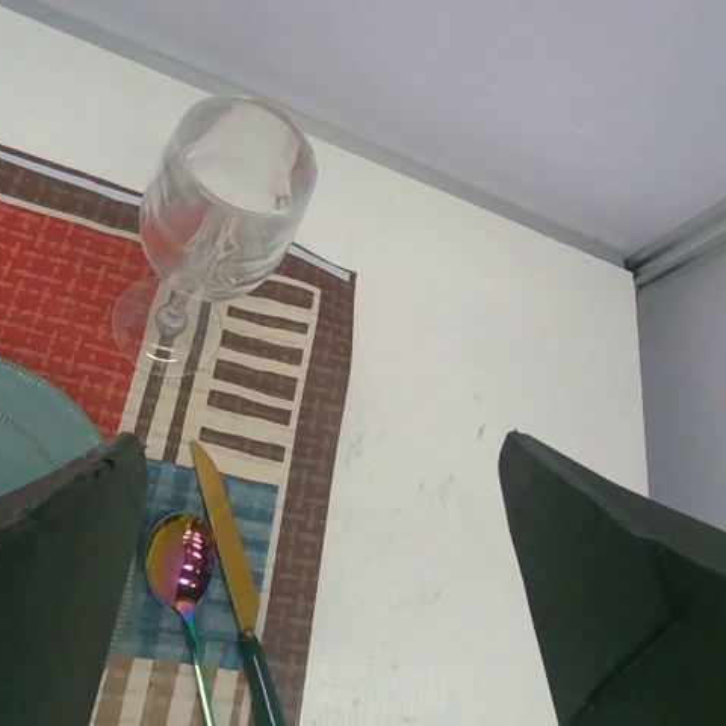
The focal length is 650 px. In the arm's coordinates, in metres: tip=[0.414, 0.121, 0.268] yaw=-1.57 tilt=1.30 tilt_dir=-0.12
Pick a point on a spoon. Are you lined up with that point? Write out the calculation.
Spoon: pixel (182, 563)
Going straight down, the gripper lands at: (158, 558)
Offset right in the image ≈ 0.012 m
Offset up in the image ≈ -0.003 m
Image right, in the arm's axes = (cos(yaw), sin(yaw)) = (cos(-1.57), sin(-1.57)) = (0.001, -1.000)
Image up, in the arm's axes = (-sin(yaw), cos(yaw)) = (1.000, 0.001)
Move = offset right × image right + offset up × image up = 0.012 × (0.001, -1.000) + (-0.003) × (1.000, 0.001) = (-0.003, -0.012) m
Goal = tip + move = (0.414, 0.121) + (-0.003, -0.012) = (0.411, 0.109) m
Distance to move = √((-0.003)² + (-0.012)²) = 0.012 m
Lined up (within 0.02 m)? 0.012 < 0.02, so yes
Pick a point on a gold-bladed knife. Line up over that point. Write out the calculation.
Gold-bladed knife: pixel (227, 537)
Going straight down, the gripper lands at: (158, 558)
Offset right in the image ≈ 0.040 m
Offset up in the image ≈ 0.015 m
Image right, in the arm's axes = (cos(yaw), sin(yaw)) = (cos(-1.57), sin(-1.57)) = (0.001, -1.000)
Image up, in the arm's axes = (-sin(yaw), cos(yaw)) = (1.000, 0.001)
Move = offset right × image right + offset up × image up = 0.040 × (0.001, -1.000) + 0.015 × (1.000, 0.001) = (0.015, -0.040) m
Goal = tip + move = (0.414, 0.121) + (0.015, -0.040) = (0.429, 0.081) m
Distance to move = √(0.015² + (-0.040)²) = 0.043 m
Lined up before moving (within 0.02 m)? 0.043 ≥ 0.02, so no
